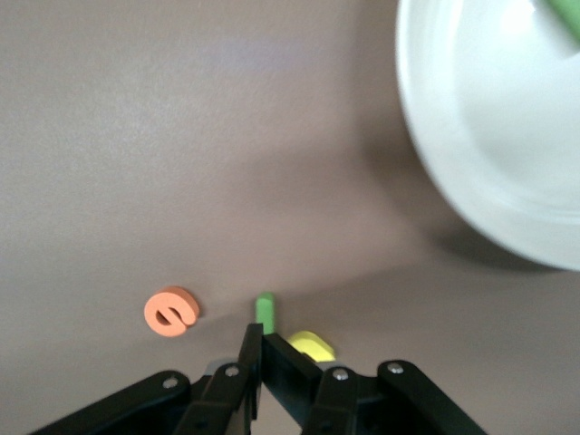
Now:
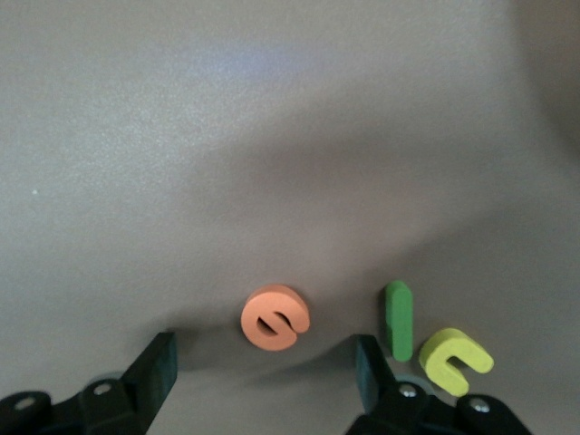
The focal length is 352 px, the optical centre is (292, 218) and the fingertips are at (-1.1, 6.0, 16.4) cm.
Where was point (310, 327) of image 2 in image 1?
[196, 321]
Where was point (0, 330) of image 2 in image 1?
out of view
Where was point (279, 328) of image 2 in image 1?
[172, 320]
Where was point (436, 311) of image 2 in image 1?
[295, 316]
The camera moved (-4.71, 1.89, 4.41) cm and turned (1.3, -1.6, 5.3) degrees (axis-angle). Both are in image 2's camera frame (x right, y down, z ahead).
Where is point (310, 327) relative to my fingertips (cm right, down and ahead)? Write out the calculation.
In image 1: (196, 321)
Lens distortion: small
Without the rotation = (196, 321) rotated by (-1.3, 1.6, -5.3) degrees = (216, 337)
Parallax in x = 216 - 310 = -94 px
Pixels from centre = 216 - 292 = -76 px
Depth = (focal length * move right - pixels from centre * move ahead) / parallax = (352 * (-4.71) - (-76) * 4.41) / (-94) = (-1657.92 - (-335.16)) / (-94) = -1322.76 / (-94) = 14.1 cm
Right of the camera = (x - centre x) * depth / focal length = (310 - 292) * 14.1 / 352 = 0.7 cm
Down from the camera = (y - centre y) * depth / focal length = (327 - 218) * 14.1 / 352 = 4.4 cm
From the fingertips = (right, down, depth) - fingertips = (0.7, 4.4, 14.1) - (-1.1, 6.0, 16.4) = (1.8, -1.6, -2.3) cm
If I closed now, would that point be between the fingertips? no
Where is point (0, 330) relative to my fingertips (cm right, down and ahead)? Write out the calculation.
In image 1: out of view, so can't triangulate
Depth ~ 15.1 cm
Right of the camera ~ -12.7 cm
Down from the camera ~ 4.8 cm
From the fingertips = (right, down, depth) - fingertips = (-12.7, 4.8, 15.1) - (-1.1, 6.0, 16.4) = (-11.6, -1.2, -1.3) cm
If I closed now, would that point be between the fingertips? no
